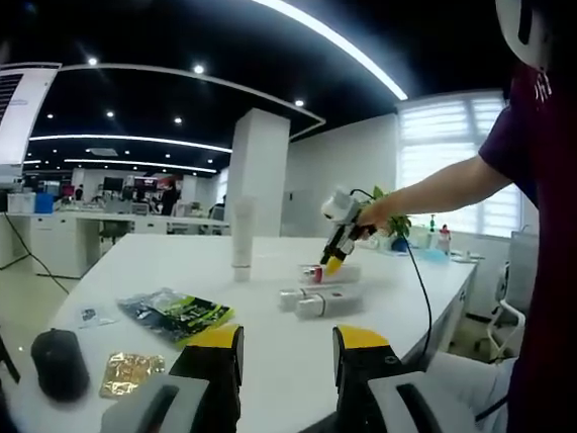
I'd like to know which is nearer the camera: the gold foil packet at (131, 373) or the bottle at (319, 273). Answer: the gold foil packet
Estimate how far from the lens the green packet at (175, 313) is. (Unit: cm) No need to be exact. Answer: 24 cm
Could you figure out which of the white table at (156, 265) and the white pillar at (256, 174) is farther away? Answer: the white pillar
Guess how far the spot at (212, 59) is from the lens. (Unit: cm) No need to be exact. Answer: 199 cm
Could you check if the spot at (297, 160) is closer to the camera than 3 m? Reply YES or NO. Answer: NO
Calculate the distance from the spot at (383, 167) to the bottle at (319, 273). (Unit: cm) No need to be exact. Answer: 254 cm
